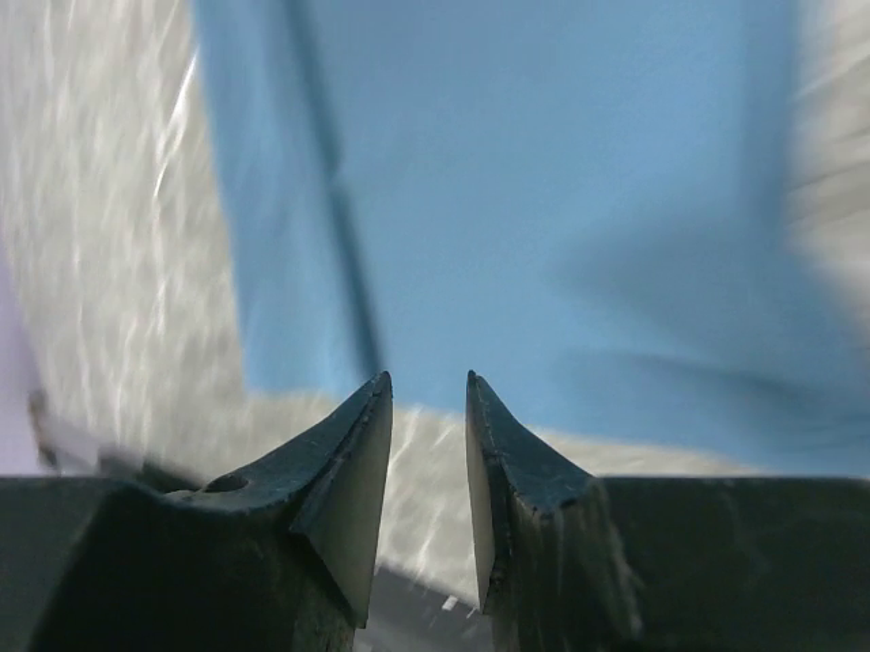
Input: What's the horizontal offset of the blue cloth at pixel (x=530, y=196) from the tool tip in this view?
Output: right by 0.036 metres
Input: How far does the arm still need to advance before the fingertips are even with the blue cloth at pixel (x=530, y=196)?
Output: about 0.079 metres
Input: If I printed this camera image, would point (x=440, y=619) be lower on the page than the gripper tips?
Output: yes
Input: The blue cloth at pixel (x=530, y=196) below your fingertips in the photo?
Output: no
